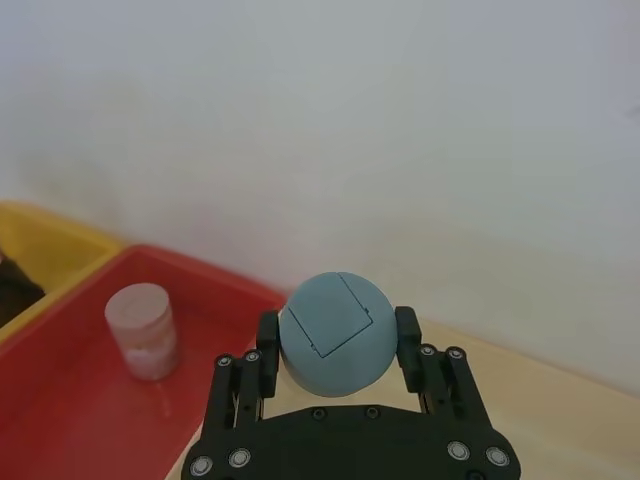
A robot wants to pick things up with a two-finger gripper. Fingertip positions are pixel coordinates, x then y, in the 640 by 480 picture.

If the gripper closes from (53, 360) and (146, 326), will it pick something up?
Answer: No

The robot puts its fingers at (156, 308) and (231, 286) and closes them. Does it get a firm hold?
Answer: No

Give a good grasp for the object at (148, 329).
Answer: [[101, 343], [185, 312]]

